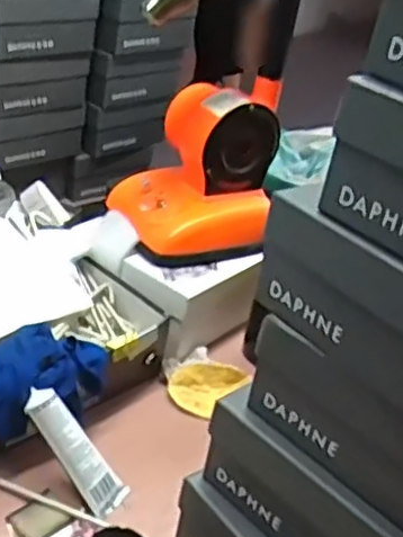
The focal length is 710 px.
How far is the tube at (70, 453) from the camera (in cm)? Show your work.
Opposite edges: (30, 392), (118, 507)
Physical size ≈ 15.1 cm
Size in pixels = √((118 - 30)² + (507 - 392)²) = 145 px
Distance = focal length × physical size / size in pixels = 710 × 15.1 / 145 = 73.9 cm
